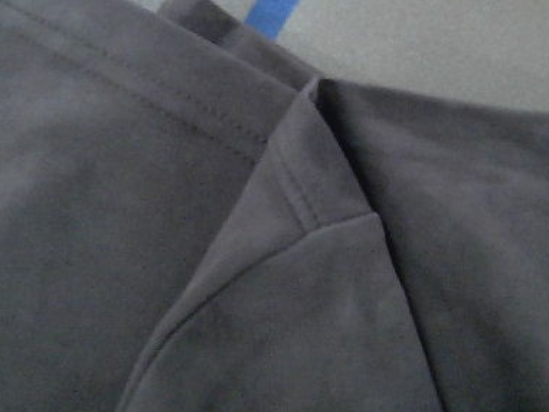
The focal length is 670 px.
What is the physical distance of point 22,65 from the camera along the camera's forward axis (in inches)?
7.12

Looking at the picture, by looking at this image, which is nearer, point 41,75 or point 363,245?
point 363,245

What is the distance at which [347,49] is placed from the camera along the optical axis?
0.17 meters

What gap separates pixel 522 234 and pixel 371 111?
0.145 ft

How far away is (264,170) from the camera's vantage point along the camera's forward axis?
0.15 meters

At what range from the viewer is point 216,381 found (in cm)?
16.2

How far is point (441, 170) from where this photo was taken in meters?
0.15

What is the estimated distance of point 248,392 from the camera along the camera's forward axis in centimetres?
16.1

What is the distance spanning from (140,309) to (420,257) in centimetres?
7.2

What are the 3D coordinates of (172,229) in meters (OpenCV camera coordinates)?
(-0.026, 0.006, 0.171)

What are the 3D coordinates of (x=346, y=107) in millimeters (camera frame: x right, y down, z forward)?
(17, -23, 154)

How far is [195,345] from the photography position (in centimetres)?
16.2

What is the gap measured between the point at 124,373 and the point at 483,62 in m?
0.12

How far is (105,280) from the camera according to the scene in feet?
0.57

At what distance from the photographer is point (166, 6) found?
171 mm

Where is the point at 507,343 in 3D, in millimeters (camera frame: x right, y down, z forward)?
(53, 31, 150)

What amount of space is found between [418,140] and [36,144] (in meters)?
0.10

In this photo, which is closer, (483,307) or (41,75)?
(483,307)

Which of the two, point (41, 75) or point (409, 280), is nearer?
point (409, 280)

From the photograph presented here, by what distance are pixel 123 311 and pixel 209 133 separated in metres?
0.05
